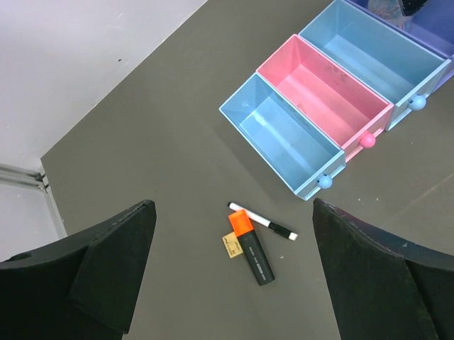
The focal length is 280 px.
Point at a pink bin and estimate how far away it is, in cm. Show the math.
Location: (347, 110)
Endpoints: (282, 46), (375, 137)
Size in pixels = sqrt((375 - 282)**2 + (137 - 46)**2) = 130 px
Physical size ~ 17.8 cm
Depth = focal length * physical size / size in pixels = 280 * 17.8 / 130 = 38.3 cm
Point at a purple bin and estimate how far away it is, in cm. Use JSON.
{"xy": [430, 26], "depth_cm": 37.7}
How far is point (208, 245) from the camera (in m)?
0.426
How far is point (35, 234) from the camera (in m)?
0.552
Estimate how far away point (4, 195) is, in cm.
55.4
